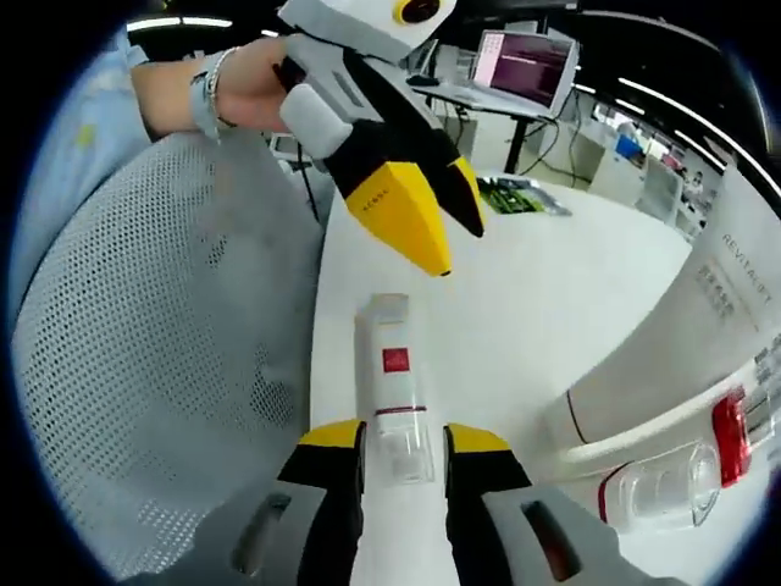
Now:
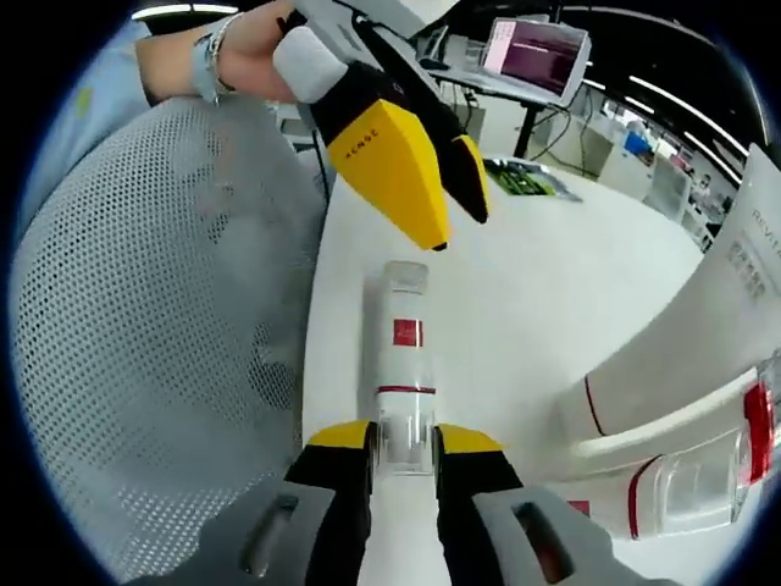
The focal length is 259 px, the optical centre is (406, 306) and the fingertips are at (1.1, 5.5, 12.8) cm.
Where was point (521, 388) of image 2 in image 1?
[508, 402]
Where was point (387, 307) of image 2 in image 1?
[376, 338]
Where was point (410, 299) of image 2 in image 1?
[397, 329]
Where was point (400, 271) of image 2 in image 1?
[387, 303]
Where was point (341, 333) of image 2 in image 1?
[340, 354]
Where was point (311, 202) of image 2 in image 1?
[309, 231]
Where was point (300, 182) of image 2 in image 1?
[297, 213]
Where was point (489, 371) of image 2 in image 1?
[478, 387]
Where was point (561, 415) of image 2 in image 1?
[548, 426]
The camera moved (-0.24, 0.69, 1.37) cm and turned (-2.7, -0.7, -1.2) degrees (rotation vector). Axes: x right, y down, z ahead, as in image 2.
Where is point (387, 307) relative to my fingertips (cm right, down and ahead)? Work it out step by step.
Match in image 1: (376, 338)
Lens distortion: too large to triangulate
Depth ≈ 13.6 cm
Right of the camera = (x - centre x) × depth / focal length = (387 - 406) × 13.6 / 259 = -1.0 cm
Down from the camera = (y - centre y) × depth / focal length = (307 - 306) × 13.6 / 259 = 0.1 cm
Offset = (right, down, depth) - fingertips = (-1.0, 0.1, 13.6) - (1.1, 5.5, 12.8) = (-2.1, -5.4, 0.8) cm
If I closed now, would that point be between the fingertips? no
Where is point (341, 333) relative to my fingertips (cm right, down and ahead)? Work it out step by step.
Match in image 1: (340, 354)
Lens distortion: small
With the camera's turn undone = (340, 354) rotated by (2.7, 0.7, 1.2) degrees = (343, 340)
Disparity in y = 340 - 333 = 7 px, too small to triangulate
Depth ≈ 15.8 cm
Right of the camera = (x - centre x) × depth / focal length = (341 - 406) × 15.8 / 259 = -4.0 cm
Down from the camera = (y - centre y) × depth / focal length = (333 - 306) × 15.8 / 259 = 1.6 cm
Offset = (right, down, depth) - fingertips = (-4.0, 1.6, 15.8) - (1.1, 5.5, 12.8) = (-5.1, -3.9, 3.0) cm
If I closed now, would that point be between the fingertips? no
